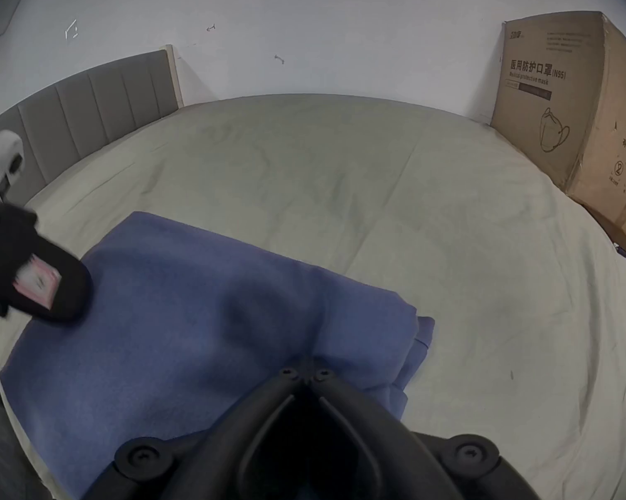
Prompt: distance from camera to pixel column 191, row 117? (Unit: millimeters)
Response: 652 mm

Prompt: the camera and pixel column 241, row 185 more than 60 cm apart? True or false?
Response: false

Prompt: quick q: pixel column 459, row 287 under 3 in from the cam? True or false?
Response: false

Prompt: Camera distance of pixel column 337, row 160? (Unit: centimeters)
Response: 30 cm

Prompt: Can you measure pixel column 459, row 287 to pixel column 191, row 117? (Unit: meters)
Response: 0.86 m

